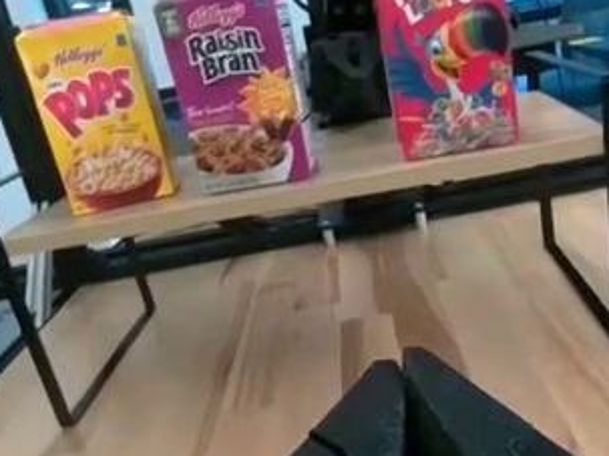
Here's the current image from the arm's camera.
What's the camera depth reading for point (x=495, y=284)? Report lengths in inches. A rough figure will do.
=> 22
What's the z-distance of point (x=260, y=163) from the camera? Report lengths in inches. A rough figure will do.
=> 17
How far does point (x=390, y=426) lie from the point of view of this shot? Report lengths in inches. A rough figure will do.
=> 3
For this image, determine the depth of point (x=531, y=392). Report lengths in inches. A rough figure will do.
=> 16
Along the viewing direction, how far away is point (x=143, y=342)? Report lengths in inches. A rough figure will do.
=> 24
Depth reading at point (x=336, y=195)? Report lengths in inches. A rough figure will do.
=> 16
How far is point (x=143, y=342) from point (x=336, y=195)? Report lengths in inches. A rough figure will do.
=> 11
